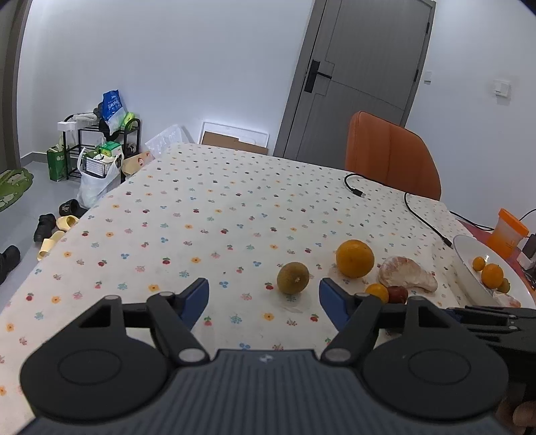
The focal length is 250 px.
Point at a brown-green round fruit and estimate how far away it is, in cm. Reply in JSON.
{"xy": [292, 278], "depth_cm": 19.2}
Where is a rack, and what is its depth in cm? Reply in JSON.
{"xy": [124, 132], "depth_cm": 137.9}
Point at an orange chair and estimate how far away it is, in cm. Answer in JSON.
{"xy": [392, 157], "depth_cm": 71.0}
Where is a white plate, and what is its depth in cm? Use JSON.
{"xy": [469, 278], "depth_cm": 23.0}
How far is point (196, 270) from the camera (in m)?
0.20
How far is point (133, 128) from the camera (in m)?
1.48
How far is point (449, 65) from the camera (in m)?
1.02
